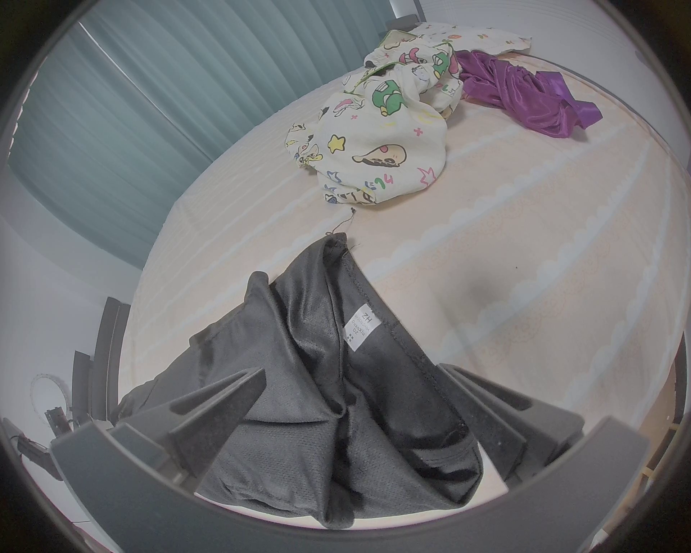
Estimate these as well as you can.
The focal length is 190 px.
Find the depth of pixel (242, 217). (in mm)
292 mm or so.
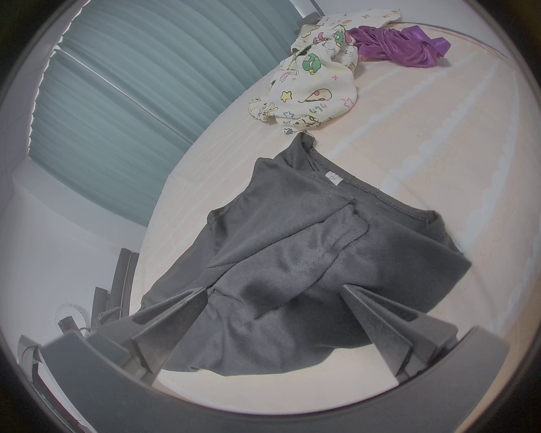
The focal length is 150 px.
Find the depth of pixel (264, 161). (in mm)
186 mm or so.
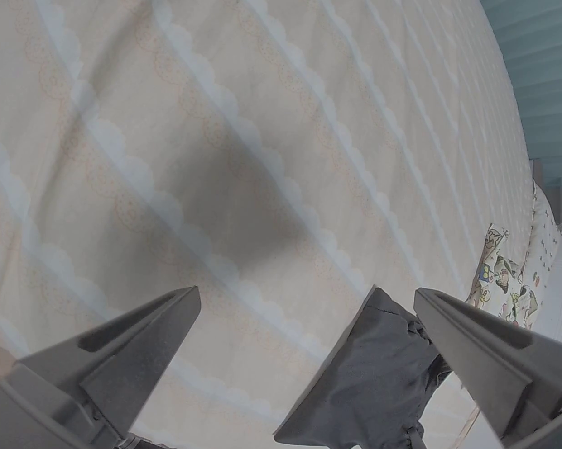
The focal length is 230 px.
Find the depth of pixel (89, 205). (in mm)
121 mm or so.
